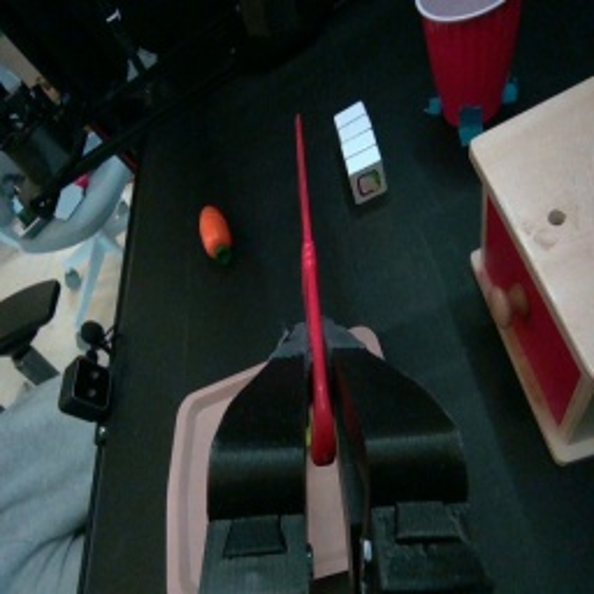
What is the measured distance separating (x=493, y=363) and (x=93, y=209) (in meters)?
1.41

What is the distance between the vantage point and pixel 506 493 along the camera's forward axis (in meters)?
0.26

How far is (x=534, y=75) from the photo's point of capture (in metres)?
0.41

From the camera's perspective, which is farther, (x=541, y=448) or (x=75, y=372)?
(x=75, y=372)

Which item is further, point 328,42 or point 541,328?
point 328,42

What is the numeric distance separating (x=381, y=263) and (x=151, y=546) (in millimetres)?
308

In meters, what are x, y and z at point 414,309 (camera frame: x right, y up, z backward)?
(0.110, -0.010, -0.347)

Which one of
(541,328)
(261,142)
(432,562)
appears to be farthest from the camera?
(261,142)

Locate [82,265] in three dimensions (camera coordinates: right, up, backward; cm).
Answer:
(-113.1, 11.5, -189.1)

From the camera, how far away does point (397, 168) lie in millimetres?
429

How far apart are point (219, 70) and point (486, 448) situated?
0.63m

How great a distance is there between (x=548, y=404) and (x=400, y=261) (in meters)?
0.16

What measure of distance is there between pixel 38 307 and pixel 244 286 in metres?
0.56

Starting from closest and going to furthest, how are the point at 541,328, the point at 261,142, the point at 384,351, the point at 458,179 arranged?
the point at 541,328 < the point at 384,351 < the point at 458,179 < the point at 261,142

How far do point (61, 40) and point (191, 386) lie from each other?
2.219ft

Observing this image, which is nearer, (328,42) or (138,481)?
(138,481)

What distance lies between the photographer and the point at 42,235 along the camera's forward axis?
1.32 metres

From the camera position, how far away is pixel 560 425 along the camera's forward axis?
252 mm

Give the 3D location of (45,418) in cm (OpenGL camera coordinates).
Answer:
(-46.0, -16.8, -65.4)

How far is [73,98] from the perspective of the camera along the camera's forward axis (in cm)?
78.9

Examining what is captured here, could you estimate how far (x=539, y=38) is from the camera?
1.424 feet

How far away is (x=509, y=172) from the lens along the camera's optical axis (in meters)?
0.24

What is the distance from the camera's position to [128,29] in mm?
763
